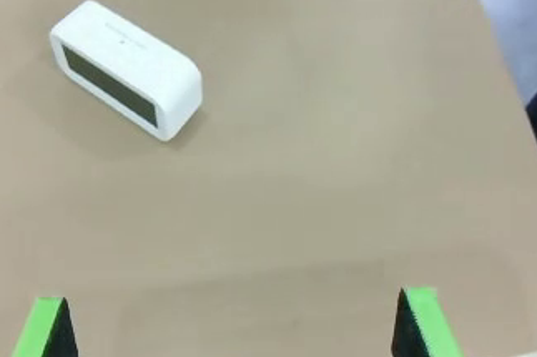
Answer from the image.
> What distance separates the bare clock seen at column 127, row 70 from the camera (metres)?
0.482 m
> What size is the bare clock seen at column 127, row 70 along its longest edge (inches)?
5.5 in
